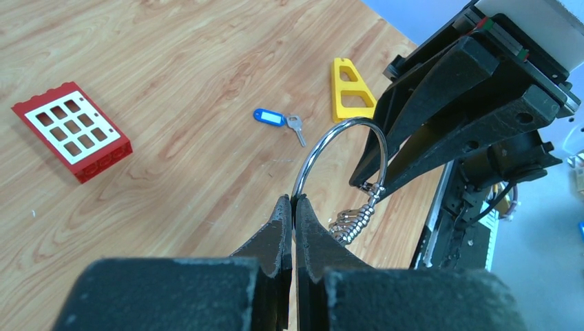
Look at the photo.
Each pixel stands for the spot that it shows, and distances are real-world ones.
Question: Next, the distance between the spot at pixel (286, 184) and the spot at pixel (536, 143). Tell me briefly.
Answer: Around 0.358 m, point to point.

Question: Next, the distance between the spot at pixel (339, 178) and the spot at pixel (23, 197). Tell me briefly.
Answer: Around 0.374 m, point to point.

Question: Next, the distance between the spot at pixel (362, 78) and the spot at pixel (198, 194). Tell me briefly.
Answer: Around 0.366 m, point to point.

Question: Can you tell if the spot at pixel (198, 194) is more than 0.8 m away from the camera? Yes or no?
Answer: no

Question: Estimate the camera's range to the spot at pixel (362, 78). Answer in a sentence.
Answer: The depth is 0.553 m.

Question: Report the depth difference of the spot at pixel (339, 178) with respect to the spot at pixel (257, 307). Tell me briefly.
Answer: By about 0.412 m.

